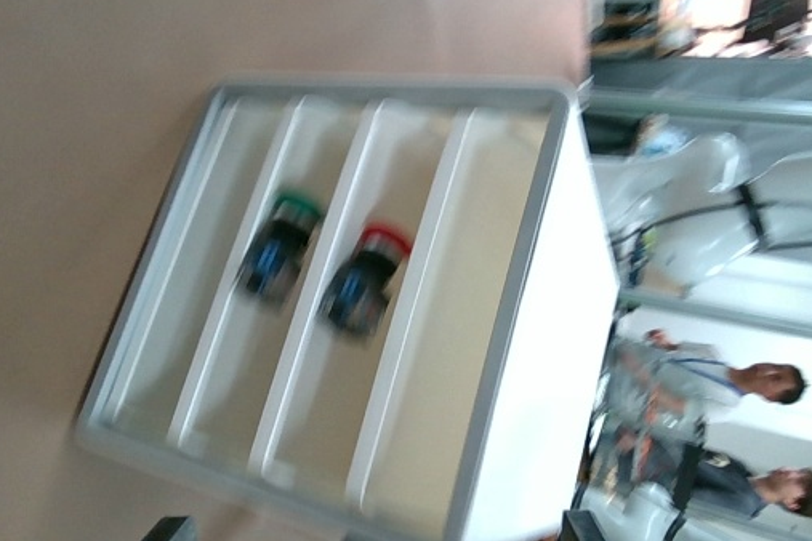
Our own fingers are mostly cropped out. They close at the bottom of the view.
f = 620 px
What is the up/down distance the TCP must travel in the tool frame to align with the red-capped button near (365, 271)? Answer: up: 0.055m
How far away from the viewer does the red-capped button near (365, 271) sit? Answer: about 0.411m
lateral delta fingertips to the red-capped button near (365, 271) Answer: left: 0.027m
